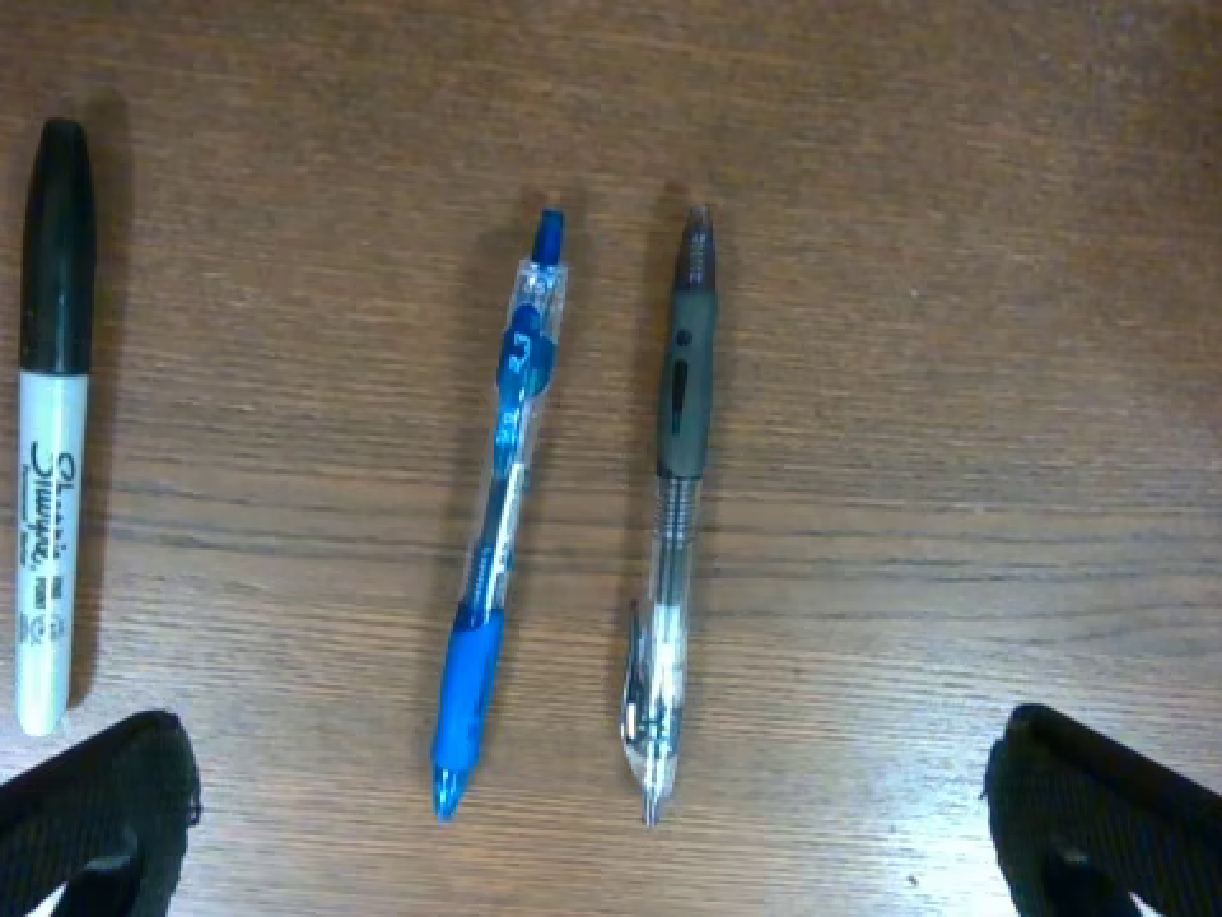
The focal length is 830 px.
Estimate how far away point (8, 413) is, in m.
0.183
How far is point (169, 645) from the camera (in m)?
0.195
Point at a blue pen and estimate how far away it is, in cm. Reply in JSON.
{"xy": [540, 276], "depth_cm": 17.0}
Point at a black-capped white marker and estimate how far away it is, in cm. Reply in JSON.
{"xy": [59, 220], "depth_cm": 16.4}
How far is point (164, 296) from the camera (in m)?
0.179
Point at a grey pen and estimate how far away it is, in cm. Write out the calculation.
Position in the image: (660, 635)
Edge pixels: (643, 815), (699, 207)
Span in pixels = sqrt((699 - 643)^2 + (815 - 207)^2) = 611 px
Actual span: about 14.3 cm
Depth = focal length * actual span / span in pixels = 830 * 14.3 / 611 = 19.4 cm
